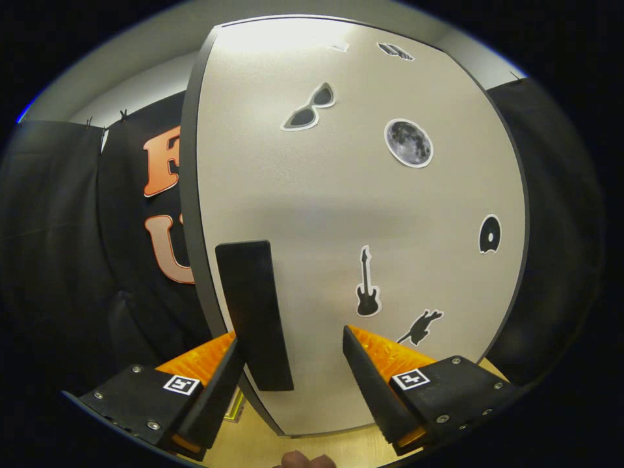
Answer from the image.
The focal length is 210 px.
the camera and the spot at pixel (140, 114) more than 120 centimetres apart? No
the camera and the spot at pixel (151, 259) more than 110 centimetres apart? No
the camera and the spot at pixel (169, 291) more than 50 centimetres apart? Yes
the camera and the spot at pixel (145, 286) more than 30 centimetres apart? Yes
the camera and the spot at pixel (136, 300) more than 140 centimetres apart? No
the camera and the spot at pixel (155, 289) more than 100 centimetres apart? No
